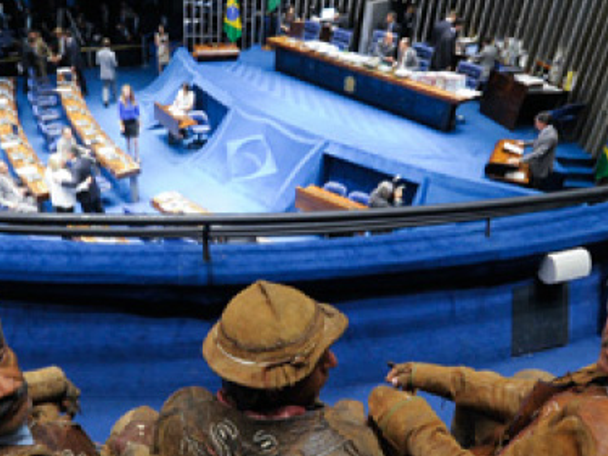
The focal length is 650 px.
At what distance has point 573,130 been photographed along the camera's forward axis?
11201 mm

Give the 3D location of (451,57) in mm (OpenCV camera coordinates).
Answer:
(2801, -3253, 12924)

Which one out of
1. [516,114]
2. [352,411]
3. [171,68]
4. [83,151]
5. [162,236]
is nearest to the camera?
[352,411]

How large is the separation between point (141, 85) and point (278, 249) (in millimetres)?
13224

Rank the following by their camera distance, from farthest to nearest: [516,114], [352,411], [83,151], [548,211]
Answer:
[516,114]
[83,151]
[548,211]
[352,411]

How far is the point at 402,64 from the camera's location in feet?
39.5

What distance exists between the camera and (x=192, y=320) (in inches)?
128

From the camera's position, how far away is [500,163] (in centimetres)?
937

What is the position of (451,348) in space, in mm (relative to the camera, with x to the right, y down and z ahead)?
(787, 647, 3558)

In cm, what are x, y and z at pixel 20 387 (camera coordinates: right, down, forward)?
(-75, 42, 165)

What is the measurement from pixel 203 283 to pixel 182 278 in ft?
0.35

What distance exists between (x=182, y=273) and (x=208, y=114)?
985cm

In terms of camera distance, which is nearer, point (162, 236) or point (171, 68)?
point (162, 236)

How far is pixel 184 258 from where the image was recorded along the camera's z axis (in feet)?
10.3

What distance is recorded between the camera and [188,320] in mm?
3237

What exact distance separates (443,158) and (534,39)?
3.66 m

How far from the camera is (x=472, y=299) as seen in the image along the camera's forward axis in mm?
3589

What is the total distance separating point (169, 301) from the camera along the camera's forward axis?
10.5 feet

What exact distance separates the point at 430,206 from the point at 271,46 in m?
13.1

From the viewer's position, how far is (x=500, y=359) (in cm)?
364

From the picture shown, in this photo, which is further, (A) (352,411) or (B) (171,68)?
(B) (171,68)

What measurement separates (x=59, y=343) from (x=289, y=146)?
756cm

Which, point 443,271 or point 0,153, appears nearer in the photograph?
point 443,271
